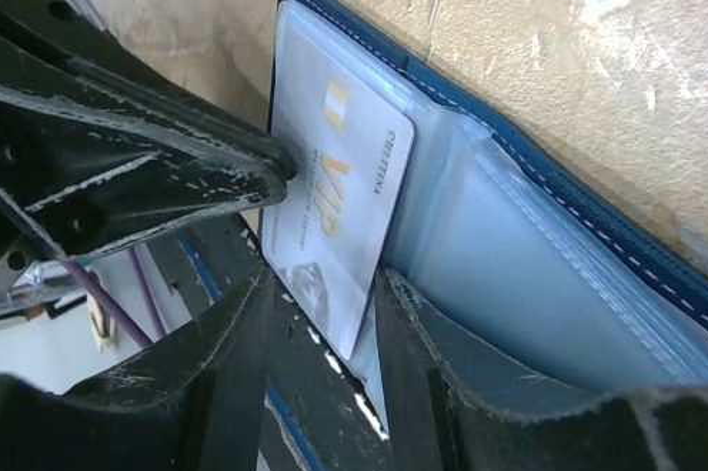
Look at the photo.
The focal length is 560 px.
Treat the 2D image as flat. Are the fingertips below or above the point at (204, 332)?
above
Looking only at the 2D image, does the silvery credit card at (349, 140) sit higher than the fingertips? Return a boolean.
true
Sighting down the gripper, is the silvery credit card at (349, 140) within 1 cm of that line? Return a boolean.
false
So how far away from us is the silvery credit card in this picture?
about 14.0 cm
